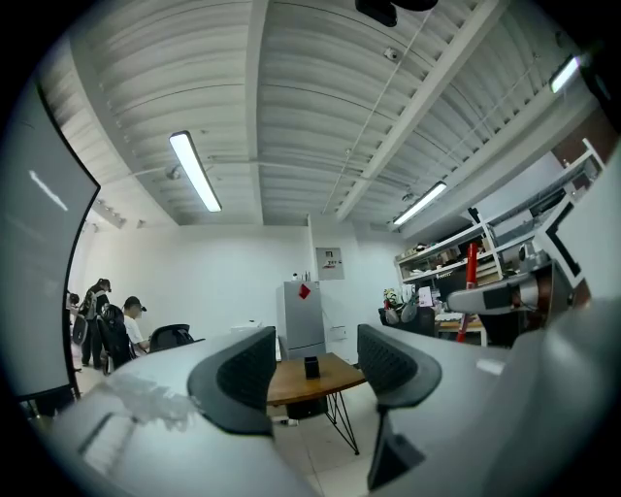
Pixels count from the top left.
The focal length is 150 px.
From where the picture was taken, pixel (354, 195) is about 2.14 metres away.
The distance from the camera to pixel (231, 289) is 2.10 metres.
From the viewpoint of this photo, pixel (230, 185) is 1.89 metres away.
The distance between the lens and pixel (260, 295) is 2.18 metres.
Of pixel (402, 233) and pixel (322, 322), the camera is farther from pixel (402, 233).
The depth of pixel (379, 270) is 2.88 metres.
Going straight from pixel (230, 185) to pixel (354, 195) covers 1.88 metres.
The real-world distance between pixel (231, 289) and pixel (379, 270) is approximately 2.80 metres.
